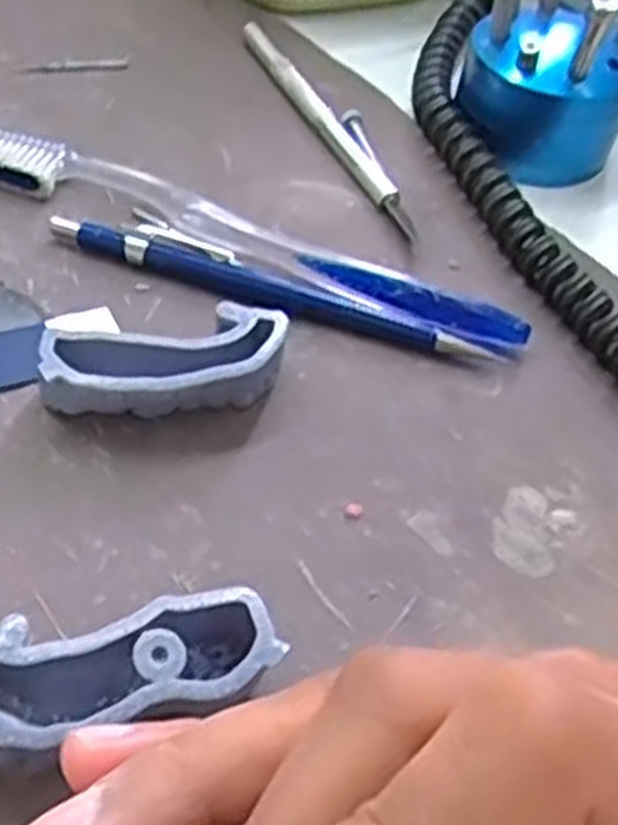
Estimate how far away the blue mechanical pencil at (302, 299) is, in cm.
30.1
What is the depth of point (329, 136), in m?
0.36
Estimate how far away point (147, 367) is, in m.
0.26
